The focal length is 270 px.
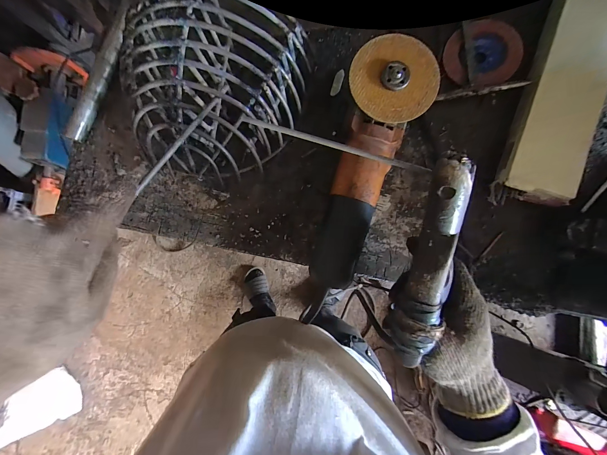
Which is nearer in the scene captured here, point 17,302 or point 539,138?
point 17,302

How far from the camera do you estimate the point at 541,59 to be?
1.094ft

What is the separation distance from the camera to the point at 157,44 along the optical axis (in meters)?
0.26

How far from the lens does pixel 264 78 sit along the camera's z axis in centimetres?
27.6

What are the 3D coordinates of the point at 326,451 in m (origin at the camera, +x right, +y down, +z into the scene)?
(0.019, 0.183, 0.219)

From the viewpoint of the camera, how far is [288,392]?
245 millimetres

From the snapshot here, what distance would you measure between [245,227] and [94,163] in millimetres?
226

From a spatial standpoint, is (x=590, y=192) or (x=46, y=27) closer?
(x=590, y=192)

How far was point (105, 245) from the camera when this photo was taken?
0.585 ft

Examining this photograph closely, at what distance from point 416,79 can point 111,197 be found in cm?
30.7

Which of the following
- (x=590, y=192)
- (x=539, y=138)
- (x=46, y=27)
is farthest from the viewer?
(x=46, y=27)

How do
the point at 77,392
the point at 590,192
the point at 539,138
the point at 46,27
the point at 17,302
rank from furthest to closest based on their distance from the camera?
the point at 77,392
the point at 46,27
the point at 590,192
the point at 539,138
the point at 17,302

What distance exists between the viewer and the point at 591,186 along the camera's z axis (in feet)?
1.17

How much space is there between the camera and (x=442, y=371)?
9.23 inches

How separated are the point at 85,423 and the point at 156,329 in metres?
0.55

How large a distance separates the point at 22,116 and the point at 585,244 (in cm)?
137.9

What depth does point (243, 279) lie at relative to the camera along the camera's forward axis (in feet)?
4.11

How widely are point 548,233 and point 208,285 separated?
1.22 m

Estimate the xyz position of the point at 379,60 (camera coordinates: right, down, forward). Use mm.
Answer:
(81, -179, 286)

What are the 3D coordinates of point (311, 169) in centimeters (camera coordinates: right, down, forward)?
(1.1, -7.9, 36.6)

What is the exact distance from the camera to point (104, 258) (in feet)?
0.60

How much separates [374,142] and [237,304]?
1.12m

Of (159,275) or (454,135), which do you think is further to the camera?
(159,275)
